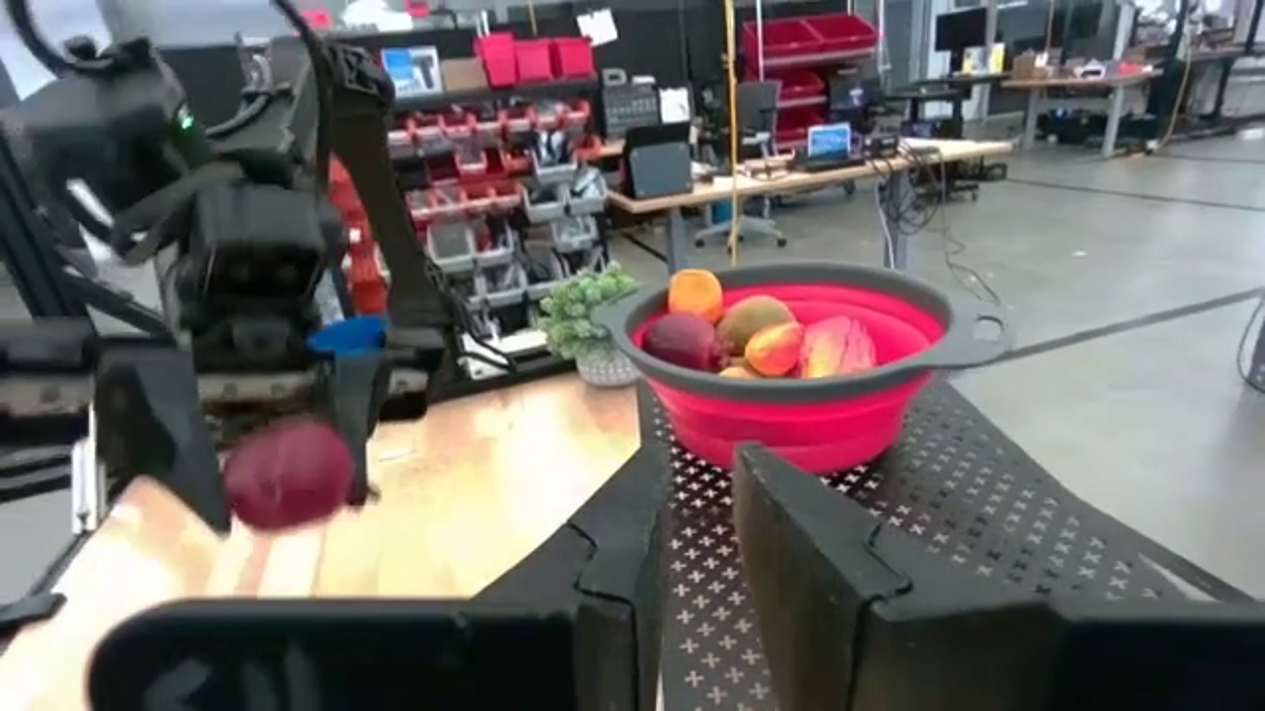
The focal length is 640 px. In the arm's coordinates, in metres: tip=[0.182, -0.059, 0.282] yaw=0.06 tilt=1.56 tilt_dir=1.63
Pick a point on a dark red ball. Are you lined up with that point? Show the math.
Dark red ball: pixel (680, 340)
Where the gripper would land if lowered straight down: below the picture
Error right in the picture ≈ 0.007 m
Error up in the picture ≈ 0.251 m
Picture right, in the arm's axes = (cos(yaw), sin(yaw)) = (cos(0.06), sin(0.06)) = (0.998, 0.060)
Picture up, in the arm's axes = (-sin(yaw), cos(yaw)) = (-0.060, 0.998)
Move = error right × picture right + error up × picture up = 0.007 × (0.998, 0.060) + 0.251 × (-0.060, 0.998) = (-0.008, 0.251) m
Goal = tip + move = (0.182, -0.059) + (-0.008, 0.251) = (0.174, 0.192) m
Length of the move = √((-0.008)² + 0.251²) = 0.251 m
Lined up (within 0.02 m)? 0.251 ≥ 0.02, so no
